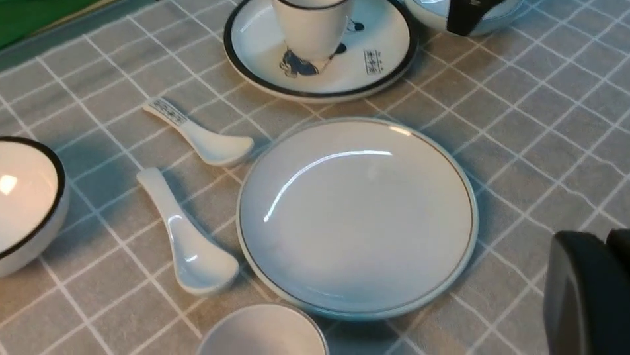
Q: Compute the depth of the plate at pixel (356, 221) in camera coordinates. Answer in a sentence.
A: The distance from the camera to the plate at pixel (356, 221) is 18.1 in.
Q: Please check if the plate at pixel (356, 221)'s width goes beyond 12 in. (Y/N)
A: N.
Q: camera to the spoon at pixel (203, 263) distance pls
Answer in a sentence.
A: The z-distance from the camera to the spoon at pixel (203, 263) is 17.1 in.
